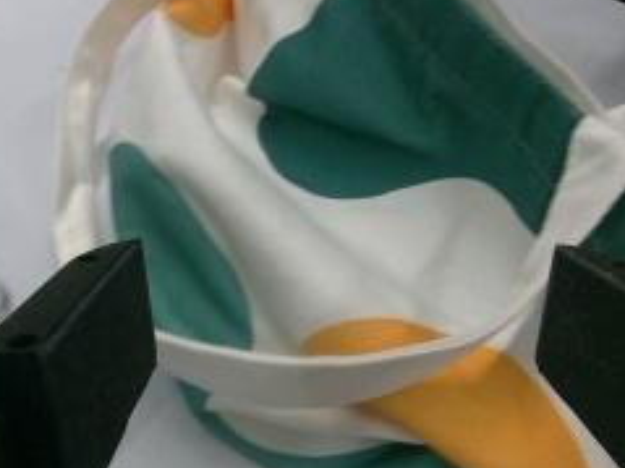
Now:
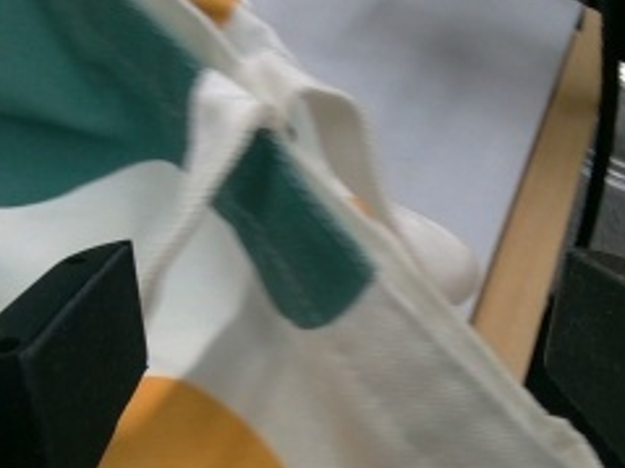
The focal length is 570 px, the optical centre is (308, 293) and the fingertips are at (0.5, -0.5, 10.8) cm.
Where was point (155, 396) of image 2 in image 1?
[486, 360]
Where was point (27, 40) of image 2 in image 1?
[369, 68]
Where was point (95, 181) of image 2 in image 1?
[406, 188]
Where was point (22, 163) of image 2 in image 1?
[342, 164]
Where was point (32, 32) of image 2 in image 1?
[375, 62]
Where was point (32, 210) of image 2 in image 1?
[356, 203]
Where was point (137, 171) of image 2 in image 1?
[444, 184]
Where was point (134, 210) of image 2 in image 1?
[443, 215]
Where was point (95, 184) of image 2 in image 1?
[406, 190]
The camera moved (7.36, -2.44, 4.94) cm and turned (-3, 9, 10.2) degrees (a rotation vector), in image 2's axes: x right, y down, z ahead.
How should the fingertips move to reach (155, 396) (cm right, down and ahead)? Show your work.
In image 1: (486, 360)
Lens distortion: small
Corrected for the turn = (486, 360) rotated by (3, -9, -10.2) degrees = (398, 305)
Shift in x = 398 − 155 = 243 px
Pixels from centre = 398 − 308 = 90 px
Depth = (focal length × move right − pixels from centre × move ahead) / shift = (570 × 7.36 − 90 × 4.94) / 243 = (4195.2 − 444.6) / 243 = 3750.6 / 243 = 15.4 cm
Right of the camera = (x − centre x) × depth / focal length = (155 − 308) × 15.4 / 570 = -4.1 cm
Down from the camera = (y − centre y) × depth / focal length = (396 − 293) × 15.4 / 570 = 2.8 cm
From the fingertips = (right, down, depth) − fingertips = (-4.1, 2.8, 15.4) − (0.5, -0.5, 10.8) = (-4.6, 3.3, 4.6) cm
Between the fingers? no
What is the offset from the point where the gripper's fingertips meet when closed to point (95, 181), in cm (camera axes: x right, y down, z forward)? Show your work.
In image 1: (406, 188)
Lens distortion: small
Corrected for the turn = (406, 188) rotated by (3, -9, -10.2) degrees = (294, 151)
Shift in x = 294 − 95 = 199 px
Pixels from centre = 294 − 308 = -14 px
Depth = (focal length × move right − pixels from centre × move ahead) / shift = (570 × 7.36 − (-14) × 4.94) / 199 = (4195.2 − (-69.16)) / 199 = 4264.36 / 199 = 21.4 cm
Right of the camera = (x − centre x) × depth / focal length = (95 − 308) × 21.4 / 570 = -8.0 cm
Down from the camera = (y − centre y) × depth / focal length = (181 − 293) × 21.4 / 570 = -4.2 cm
From the fingertips = (right, down, depth) − fingertips = (-8.0, -4.2, 21.4) − (0.5, -0.5, 10.8) = (-8.5, -3.7, 10.6) cm
Between the fingers? no
